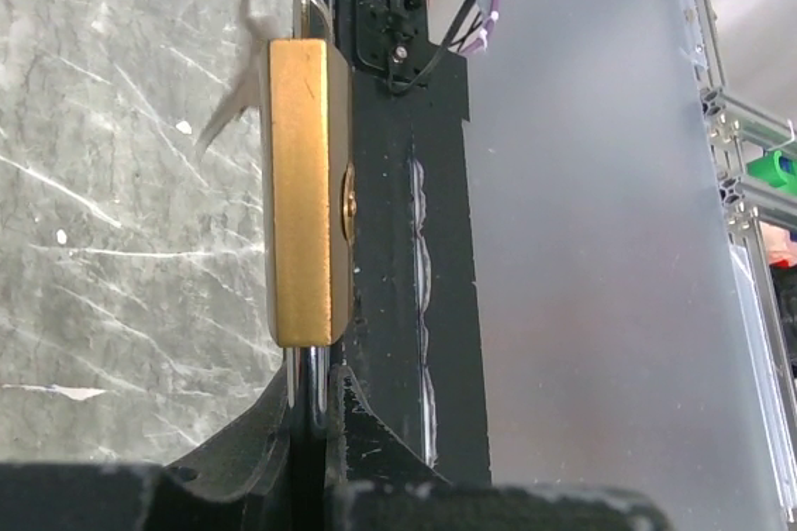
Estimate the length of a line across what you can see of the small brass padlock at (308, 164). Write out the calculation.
True size ≈ 4.5 cm
Opposite edges: (304, 40), (315, 345)
Apparent size = √((315 − 304)² + (345 − 40)²) = 305 px
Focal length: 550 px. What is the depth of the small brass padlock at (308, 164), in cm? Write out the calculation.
Distance = focal length × true size / apparent size = 550 × 4.5 / 305 = 8.1 cm
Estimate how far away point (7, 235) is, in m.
0.293
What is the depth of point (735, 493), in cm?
52.6
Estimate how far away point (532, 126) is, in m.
0.511
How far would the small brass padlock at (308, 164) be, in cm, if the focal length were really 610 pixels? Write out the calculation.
Distance = focal length × true size / apparent size = 610 × 4.5 / 305 = 9.0 cm
